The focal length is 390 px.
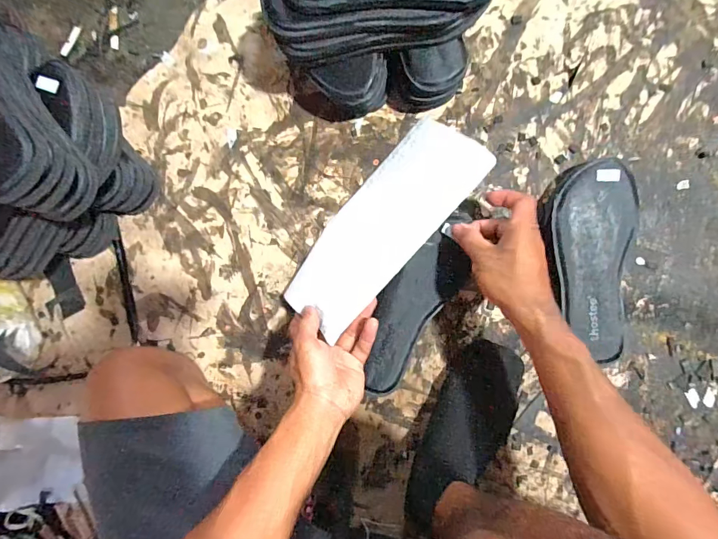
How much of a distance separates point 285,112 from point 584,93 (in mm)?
374

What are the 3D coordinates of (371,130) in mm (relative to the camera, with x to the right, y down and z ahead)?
(17, -180, 505)

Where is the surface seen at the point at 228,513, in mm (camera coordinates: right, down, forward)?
(-109, 203, 325)

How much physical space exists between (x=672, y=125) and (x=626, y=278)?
196 mm

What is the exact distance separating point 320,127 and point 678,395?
1.864 ft

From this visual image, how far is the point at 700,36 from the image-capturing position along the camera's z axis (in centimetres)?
47.0

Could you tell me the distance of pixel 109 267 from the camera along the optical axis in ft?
1.78

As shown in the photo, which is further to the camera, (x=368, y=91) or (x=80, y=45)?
(x=80, y=45)

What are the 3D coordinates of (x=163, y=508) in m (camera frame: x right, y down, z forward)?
(-0.203, 0.248, 0.405)

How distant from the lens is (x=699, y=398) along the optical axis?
48.8cm

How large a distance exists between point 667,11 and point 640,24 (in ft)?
0.11

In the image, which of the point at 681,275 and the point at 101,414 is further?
the point at 681,275

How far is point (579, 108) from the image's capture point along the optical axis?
0.48m

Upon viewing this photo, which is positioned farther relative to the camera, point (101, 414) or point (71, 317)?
point (71, 317)

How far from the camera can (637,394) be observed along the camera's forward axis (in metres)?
0.49

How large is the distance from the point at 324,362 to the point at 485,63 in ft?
1.36

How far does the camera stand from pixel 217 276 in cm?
52.9

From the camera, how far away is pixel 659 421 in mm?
492

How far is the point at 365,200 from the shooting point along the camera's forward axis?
1.639ft

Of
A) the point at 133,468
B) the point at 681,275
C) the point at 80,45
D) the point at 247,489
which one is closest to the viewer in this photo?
the point at 247,489

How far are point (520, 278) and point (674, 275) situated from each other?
0.26m

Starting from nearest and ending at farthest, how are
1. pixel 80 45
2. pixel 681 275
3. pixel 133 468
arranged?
pixel 133 468
pixel 681 275
pixel 80 45

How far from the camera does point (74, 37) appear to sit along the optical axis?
523 millimetres
